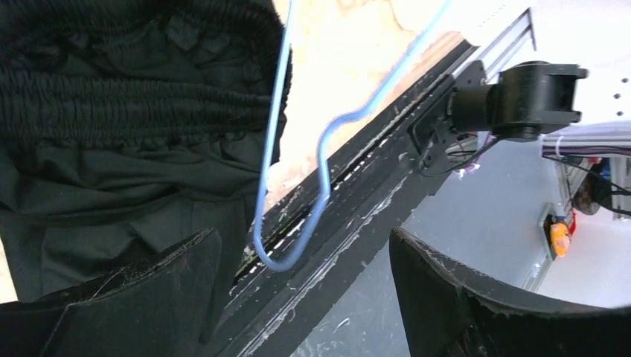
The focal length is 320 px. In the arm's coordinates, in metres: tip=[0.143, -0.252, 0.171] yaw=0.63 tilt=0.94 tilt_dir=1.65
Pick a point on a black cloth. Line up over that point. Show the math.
Black cloth: at (137, 77)
Going straight down, the gripper lands at: (215, 203)
Offset right in the picture ≈ -0.053 m
Offset up in the picture ≈ 0.089 m
Picture right, in the arm's axes = (cos(yaw), sin(yaw)) = (cos(0.63), sin(0.63)) = (0.808, 0.589)
Picture up, in the arm's axes = (-sin(yaw), cos(yaw)) = (-0.589, 0.808)
Move = offset right * picture right + offset up * picture up = -0.053 * (0.808, 0.589) + 0.089 * (-0.589, 0.808) = (-0.095, 0.041) m
Goal = tip + move = (0.143, -0.252) + (-0.095, 0.041) = (0.048, -0.211) m
Distance to move = sqrt((-0.095)^2 + 0.041^2) = 0.103 m
Lined up before moving (within 0.02 m)? 0.103 >= 0.02, so no
